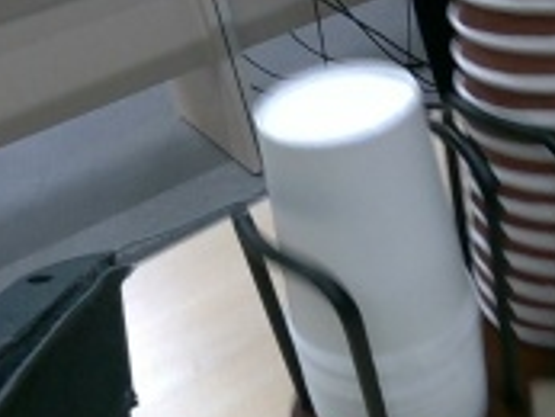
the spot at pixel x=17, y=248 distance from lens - 190.1 cm.
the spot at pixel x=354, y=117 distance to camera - 21.6 cm.
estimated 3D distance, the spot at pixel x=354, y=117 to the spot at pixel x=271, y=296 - 9.4 cm.
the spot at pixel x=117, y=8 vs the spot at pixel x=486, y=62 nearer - The spot at pixel x=486, y=62.
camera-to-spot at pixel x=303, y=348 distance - 26.4 cm.
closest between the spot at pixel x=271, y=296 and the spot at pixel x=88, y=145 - The spot at pixel x=271, y=296.
